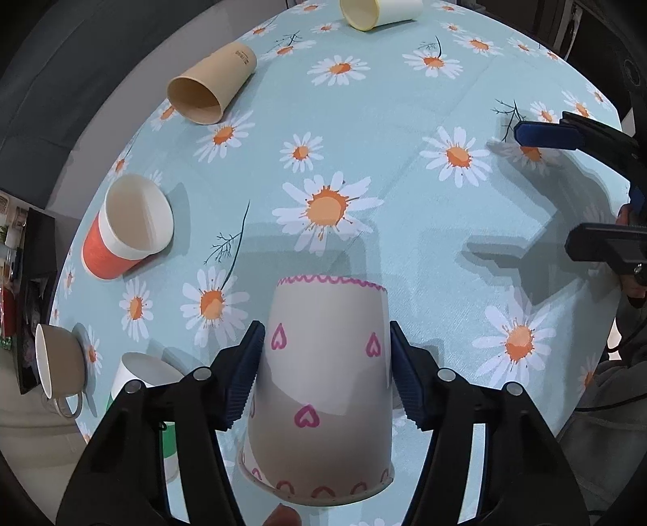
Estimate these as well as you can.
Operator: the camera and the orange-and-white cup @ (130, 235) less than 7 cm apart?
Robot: no
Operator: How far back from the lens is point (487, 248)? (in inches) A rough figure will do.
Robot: 5 in
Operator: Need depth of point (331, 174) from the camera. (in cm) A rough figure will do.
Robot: 16 cm
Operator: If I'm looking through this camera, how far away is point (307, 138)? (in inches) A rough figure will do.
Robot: 7 in
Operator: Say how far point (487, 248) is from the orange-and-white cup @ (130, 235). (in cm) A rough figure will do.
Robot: 25 cm
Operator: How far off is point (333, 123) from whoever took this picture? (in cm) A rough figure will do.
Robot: 17 cm
